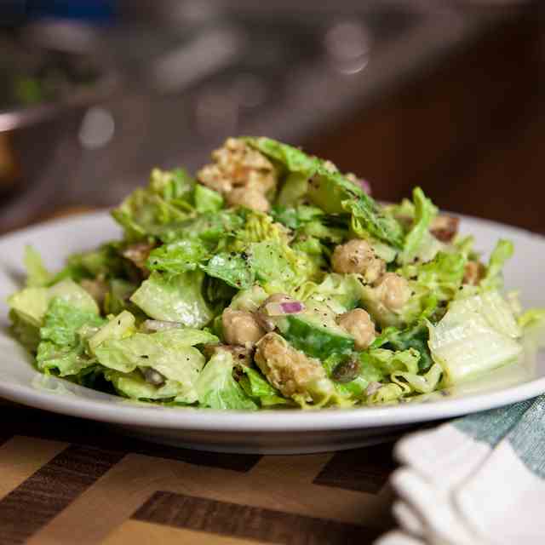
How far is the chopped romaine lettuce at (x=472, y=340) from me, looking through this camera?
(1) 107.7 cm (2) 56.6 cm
(2) 56.6 cm
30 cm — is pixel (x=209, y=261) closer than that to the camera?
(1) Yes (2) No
(2) No
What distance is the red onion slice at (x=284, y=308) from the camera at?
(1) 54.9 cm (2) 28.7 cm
(1) 54.9 cm
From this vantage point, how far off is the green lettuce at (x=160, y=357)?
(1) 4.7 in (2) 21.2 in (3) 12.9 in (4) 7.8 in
(2) 21.2 in
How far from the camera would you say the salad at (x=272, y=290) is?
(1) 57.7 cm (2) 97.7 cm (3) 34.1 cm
(1) 57.7 cm
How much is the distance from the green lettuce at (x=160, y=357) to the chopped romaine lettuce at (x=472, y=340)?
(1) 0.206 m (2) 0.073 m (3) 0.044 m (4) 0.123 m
(4) 0.123 m
